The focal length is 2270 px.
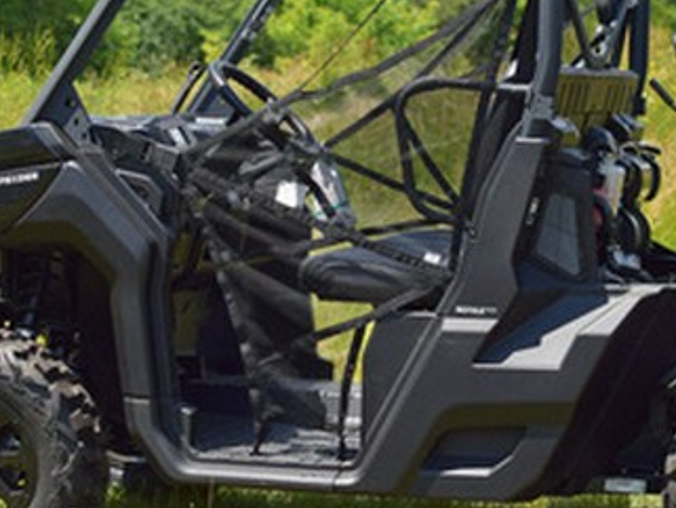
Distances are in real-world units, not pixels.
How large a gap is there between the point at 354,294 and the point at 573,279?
0.60 metres

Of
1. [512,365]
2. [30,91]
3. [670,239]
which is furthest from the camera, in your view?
[30,91]

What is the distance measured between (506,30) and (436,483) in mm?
1216

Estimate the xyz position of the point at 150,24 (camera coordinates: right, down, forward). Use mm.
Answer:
(-1283, -1571, 15483)

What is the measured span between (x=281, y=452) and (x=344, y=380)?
0.85 ft

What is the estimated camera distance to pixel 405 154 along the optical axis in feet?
19.9

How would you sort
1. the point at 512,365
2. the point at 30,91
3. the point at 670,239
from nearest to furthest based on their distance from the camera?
the point at 512,365
the point at 670,239
the point at 30,91

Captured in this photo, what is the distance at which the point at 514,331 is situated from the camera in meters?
5.93

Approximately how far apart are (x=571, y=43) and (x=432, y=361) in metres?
1.16

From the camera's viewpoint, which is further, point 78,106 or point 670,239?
point 670,239

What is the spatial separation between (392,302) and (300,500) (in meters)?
1.42

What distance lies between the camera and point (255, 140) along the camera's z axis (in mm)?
6302

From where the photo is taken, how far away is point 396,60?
610 centimetres

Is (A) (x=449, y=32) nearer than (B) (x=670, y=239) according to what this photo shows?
Yes

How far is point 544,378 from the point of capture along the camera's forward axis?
19.0 ft

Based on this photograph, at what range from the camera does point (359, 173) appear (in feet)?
20.2

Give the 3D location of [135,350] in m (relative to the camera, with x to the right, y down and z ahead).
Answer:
(-0.55, 0.26, 6.17)

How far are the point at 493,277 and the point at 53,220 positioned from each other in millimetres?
1233

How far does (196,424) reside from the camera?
21.3 ft

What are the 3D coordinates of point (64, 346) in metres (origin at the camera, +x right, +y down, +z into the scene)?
(-0.79, 0.27, 6.59)

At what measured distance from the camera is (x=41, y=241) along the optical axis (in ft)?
20.7

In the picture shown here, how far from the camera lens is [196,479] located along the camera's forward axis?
6117 millimetres
